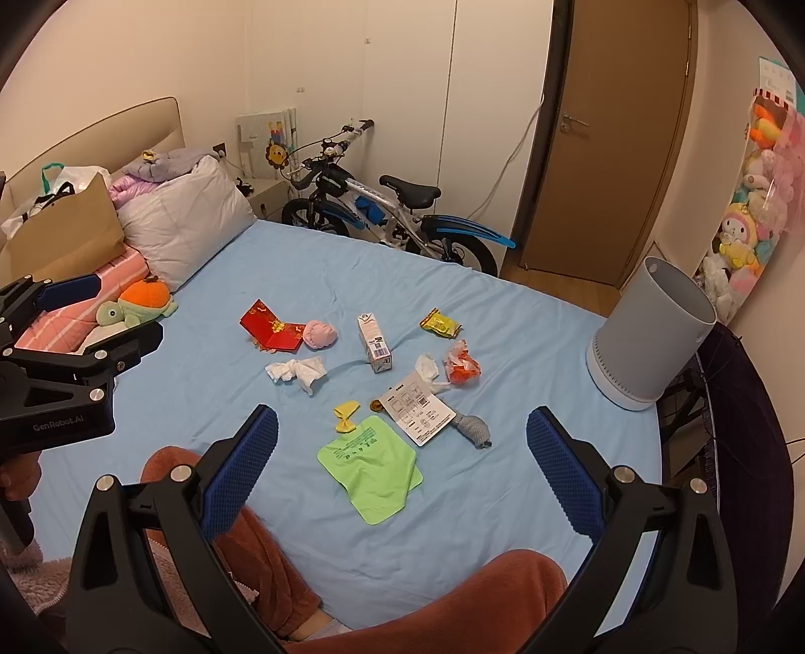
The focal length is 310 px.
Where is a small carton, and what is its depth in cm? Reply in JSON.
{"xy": [378, 352], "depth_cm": 59.6}
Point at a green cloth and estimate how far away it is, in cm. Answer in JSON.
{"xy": [370, 460], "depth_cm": 48.7}
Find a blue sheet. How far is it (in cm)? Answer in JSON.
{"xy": [487, 502], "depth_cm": 43.9}
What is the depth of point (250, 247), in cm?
95.1
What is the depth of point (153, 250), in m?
0.677
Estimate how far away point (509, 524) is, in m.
0.411
